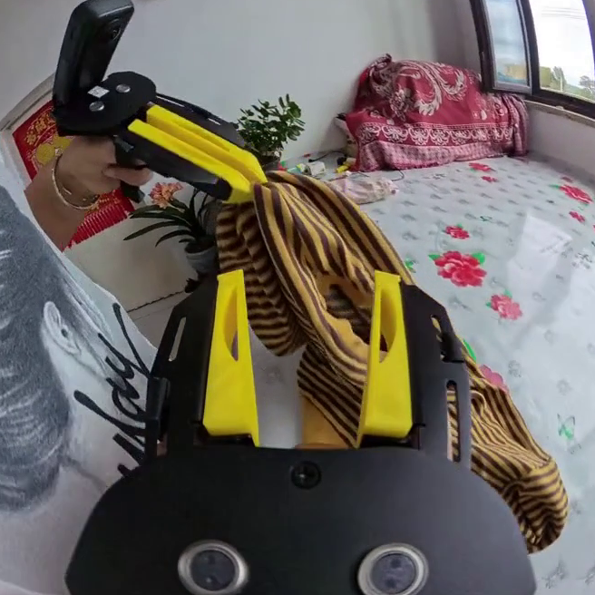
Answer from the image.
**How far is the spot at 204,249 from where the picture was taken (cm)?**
Estimated at 128.4cm.

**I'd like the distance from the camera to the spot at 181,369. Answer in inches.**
That's 2.9in.

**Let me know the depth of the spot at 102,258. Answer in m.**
Roughly 1.433m from the viewpoint.

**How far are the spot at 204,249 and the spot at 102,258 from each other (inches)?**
Around 34.0in, point to point.

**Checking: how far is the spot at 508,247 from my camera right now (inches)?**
Close to 20.3in.

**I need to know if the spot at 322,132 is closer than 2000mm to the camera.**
yep

